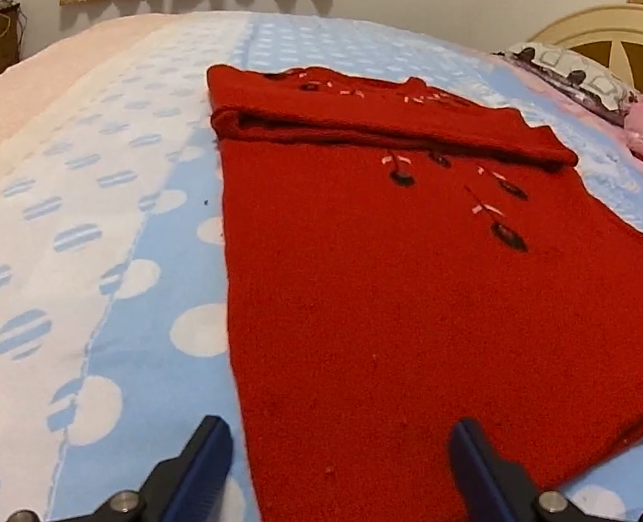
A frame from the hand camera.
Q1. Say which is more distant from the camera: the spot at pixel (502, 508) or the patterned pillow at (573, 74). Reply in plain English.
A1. The patterned pillow at (573, 74) sits farther back.

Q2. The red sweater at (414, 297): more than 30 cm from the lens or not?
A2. no

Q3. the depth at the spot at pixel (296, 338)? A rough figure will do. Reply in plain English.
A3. Roughly 14 cm from the viewpoint.

